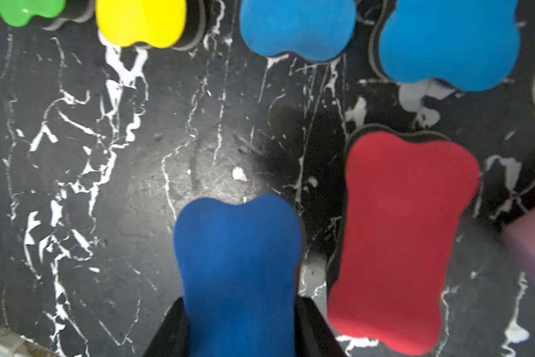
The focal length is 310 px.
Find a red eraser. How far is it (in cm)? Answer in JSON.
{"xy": [412, 183], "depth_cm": 9.9}
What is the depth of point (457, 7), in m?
0.09
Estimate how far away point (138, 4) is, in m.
0.12
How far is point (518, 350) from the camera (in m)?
0.12
